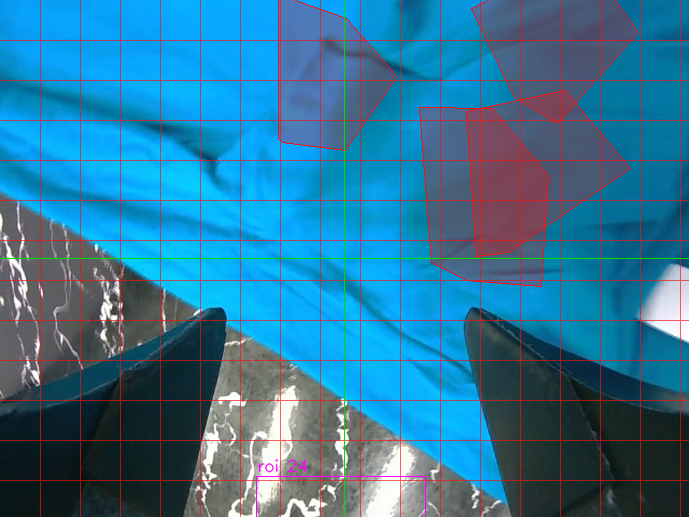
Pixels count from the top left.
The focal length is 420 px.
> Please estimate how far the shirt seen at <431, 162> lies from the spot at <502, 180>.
The shirt seen at <431, 162> and the spot at <502, 180> are 3 cm apart.
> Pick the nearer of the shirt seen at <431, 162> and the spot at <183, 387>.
From the camera's viewpoint, the closer of the shirt seen at <431, 162> and the spot at <183, 387> is the spot at <183, 387>.
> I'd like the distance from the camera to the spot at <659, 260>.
In this image, the depth of the spot at <659, 260> is roughly 16 cm.
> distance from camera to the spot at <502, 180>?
In this image, the depth of the spot at <502, 180> is roughly 17 cm.
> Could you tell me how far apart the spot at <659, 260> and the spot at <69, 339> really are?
A string stretched from the spot at <659, 260> to the spot at <69, 339> would measure 39 cm.
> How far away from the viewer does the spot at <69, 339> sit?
From the lens, the spot at <69, 339> is about 33 cm away.
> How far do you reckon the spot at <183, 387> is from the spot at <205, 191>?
A string stretched from the spot at <183, 387> to the spot at <205, 191> would measure 14 cm.
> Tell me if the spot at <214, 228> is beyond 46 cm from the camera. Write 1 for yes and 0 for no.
0
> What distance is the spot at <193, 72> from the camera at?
Relative to the camera, the spot at <193, 72> sits at a depth of 21 cm.
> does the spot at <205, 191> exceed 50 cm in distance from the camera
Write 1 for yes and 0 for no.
0
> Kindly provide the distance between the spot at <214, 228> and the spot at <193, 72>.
The vector from the spot at <214, 228> to the spot at <193, 72> has a length of 8 cm.
